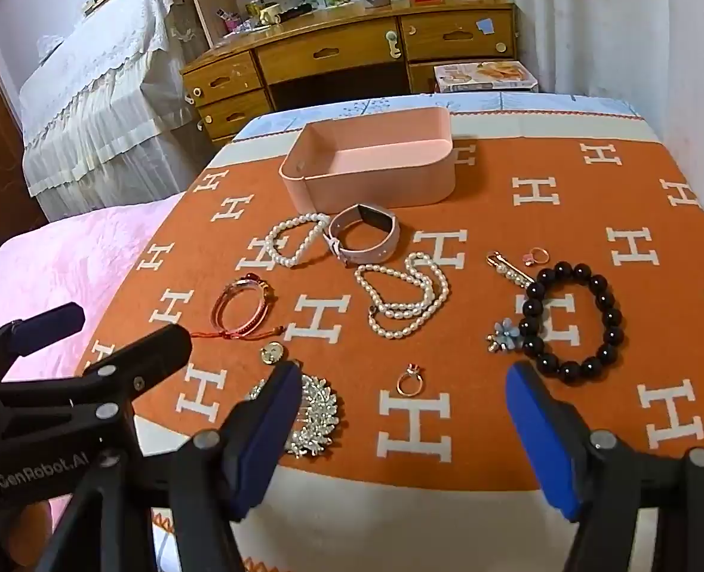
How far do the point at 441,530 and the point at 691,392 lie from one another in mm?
189

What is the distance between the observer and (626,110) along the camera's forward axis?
0.38 m

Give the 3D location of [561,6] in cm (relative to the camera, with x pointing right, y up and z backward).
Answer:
(40.6, 57.7, -48.9)

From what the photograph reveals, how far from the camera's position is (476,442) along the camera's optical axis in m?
0.20

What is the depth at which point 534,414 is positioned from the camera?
8.7 centimetres

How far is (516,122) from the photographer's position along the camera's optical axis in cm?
40.2

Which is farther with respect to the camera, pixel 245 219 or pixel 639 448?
pixel 245 219

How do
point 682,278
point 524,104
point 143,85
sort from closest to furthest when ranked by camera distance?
point 682,278
point 524,104
point 143,85

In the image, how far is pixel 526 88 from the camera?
2.326ft

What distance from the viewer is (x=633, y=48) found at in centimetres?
34.1

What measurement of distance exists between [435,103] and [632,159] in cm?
29.6

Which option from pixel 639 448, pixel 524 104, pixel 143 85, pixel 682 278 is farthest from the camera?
pixel 143 85

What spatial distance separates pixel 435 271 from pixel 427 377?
90 millimetres

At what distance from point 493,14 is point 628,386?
106.1cm

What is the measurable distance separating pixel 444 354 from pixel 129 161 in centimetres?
167.3

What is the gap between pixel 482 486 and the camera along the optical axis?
0.18m

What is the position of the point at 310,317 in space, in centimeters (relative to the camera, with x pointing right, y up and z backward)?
(-3.4, -2.6, -29.3)

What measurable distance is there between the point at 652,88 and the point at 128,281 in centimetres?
78.0

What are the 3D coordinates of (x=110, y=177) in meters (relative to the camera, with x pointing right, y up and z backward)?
(-1.194, 0.498, -1.431)

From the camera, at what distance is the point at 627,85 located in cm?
39.6

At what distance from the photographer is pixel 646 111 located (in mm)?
364

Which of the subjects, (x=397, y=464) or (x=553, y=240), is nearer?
(x=397, y=464)

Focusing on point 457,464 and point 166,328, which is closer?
point 166,328
